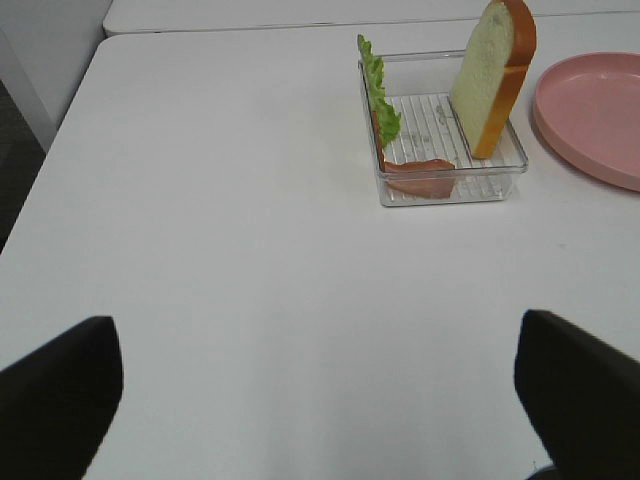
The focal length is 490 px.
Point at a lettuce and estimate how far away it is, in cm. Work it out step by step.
Pixel: (390, 122)
Endpoints: (367, 41), (393, 139)
Size in the image = sqrt((393 - 367)^2 + (139 - 41)^2) = 101 px
Physical size: about 10.5 cm
Depth = focal length * physical size / size in the image = 490 * 10.5 / 101 = 50.9 cm
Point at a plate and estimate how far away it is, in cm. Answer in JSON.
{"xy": [587, 95], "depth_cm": 56.7}
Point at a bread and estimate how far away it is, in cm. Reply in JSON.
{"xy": [501, 47], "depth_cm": 44.6}
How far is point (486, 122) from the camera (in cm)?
47.6
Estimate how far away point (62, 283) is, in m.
0.422
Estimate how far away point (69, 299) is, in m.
0.413
